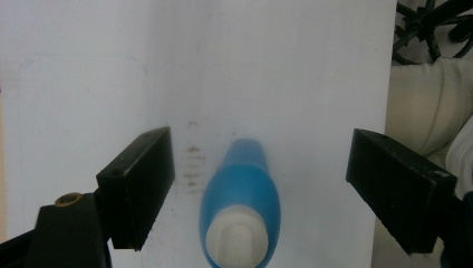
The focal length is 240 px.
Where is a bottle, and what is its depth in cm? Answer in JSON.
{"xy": [241, 201], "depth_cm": 13.4}
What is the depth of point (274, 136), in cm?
30.4
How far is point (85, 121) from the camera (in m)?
0.32
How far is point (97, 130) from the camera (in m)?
0.32
